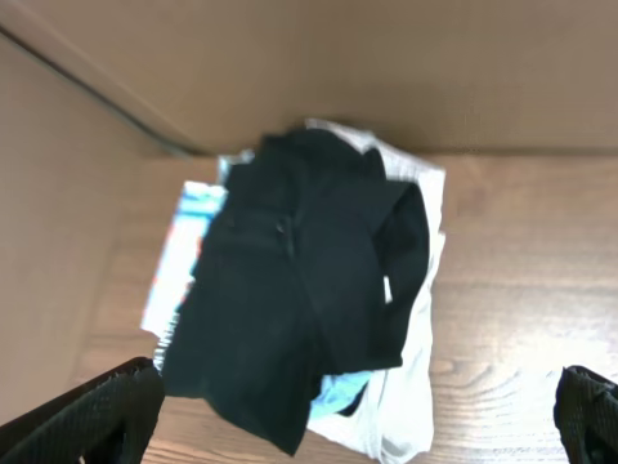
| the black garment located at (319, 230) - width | 18.7 centimetres. |
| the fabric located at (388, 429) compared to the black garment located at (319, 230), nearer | The black garment. |
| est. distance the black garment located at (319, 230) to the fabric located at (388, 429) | 22.1 centimetres. |
